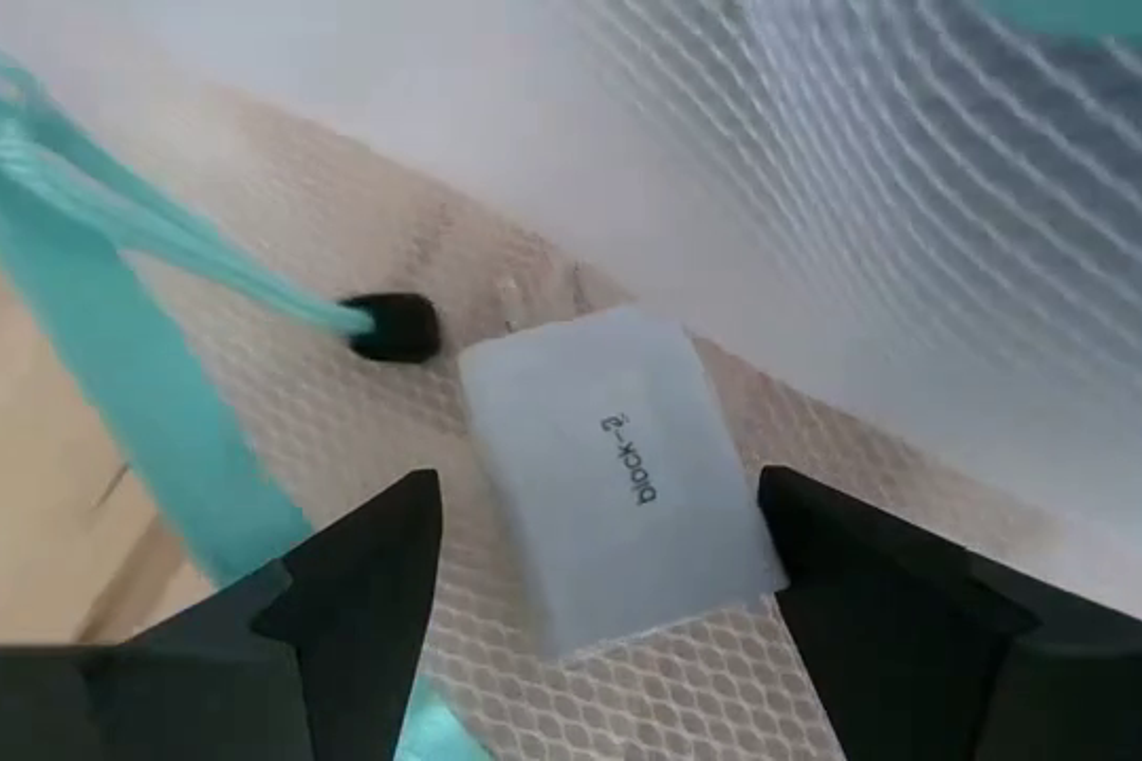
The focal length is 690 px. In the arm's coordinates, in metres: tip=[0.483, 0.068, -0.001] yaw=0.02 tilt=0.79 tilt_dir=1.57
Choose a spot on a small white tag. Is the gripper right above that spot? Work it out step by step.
Small white tag: pixel (624, 476)
Going straight down, the gripper lands at: (606, 499)
Offset right in the picture: about 0.002 m
Offset up in the picture: about 0.001 m
Picture right, in the arm's axes = (cos(yaw), sin(yaw)) = (cos(0.02), sin(0.02)) = (1.000, 0.020)
Picture up, in the arm's axes = (-sin(yaw), cos(yaw)) = (-0.020, 1.000)
Move = offset right * picture right + offset up * picture up = 0.002 * (1.000, 0.020) + 0.001 * (-0.020, 1.000) = (0.002, 0.001) m
Target = tip + move = (0.483, 0.068) + (0.002, 0.001) = (0.485, 0.069) m
Distance to move = sqrt(0.002^2 + 0.001^2) = 0.002 m
Lined up (within 0.02 m)? 0.002 < 0.02, so yes
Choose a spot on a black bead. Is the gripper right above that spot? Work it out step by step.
Black bead: pixel (394, 324)
Going straight down, the gripper lands at: (606, 499)
Offset right in the picture: about -0.036 m
Offset up in the picture: about 0.032 m
Picture right, in the arm's axes = (cos(yaw), sin(yaw)) = (cos(0.02), sin(0.02)) = (1.000, 0.020)
Picture up, in the arm's axes = (-sin(yaw), cos(yaw)) = (-0.020, 1.000)
Move = offset right * picture right + offset up * picture up = -0.036 * (1.000, 0.020) + 0.032 * (-0.020, 1.000) = (-0.037, 0.031) m
Target = tip + move = (0.483, 0.068) + (-0.037, 0.031) = (0.446, 0.099) m
Distance to move = sqrt((-0.037)^2 + 0.031^2) = 0.048 m
Lined up (within 0.02 m)? 0.048 >= 0.02, so no
